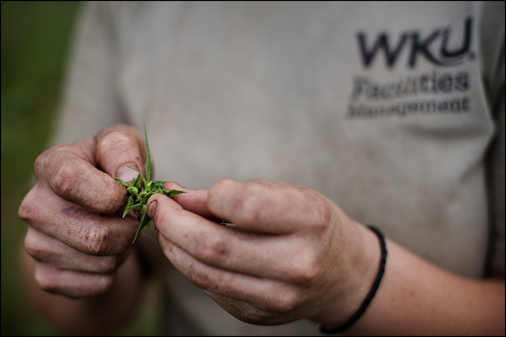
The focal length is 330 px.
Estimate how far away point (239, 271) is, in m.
0.144
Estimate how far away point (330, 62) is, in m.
0.245
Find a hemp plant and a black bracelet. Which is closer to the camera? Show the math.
Hemp plant: pixel (143, 192), depth ≈ 16.9 cm
Black bracelet: pixel (371, 292), depth ≈ 19.0 cm
Comparison: 16.9 < 19.0
Answer: hemp plant
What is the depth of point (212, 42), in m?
0.276
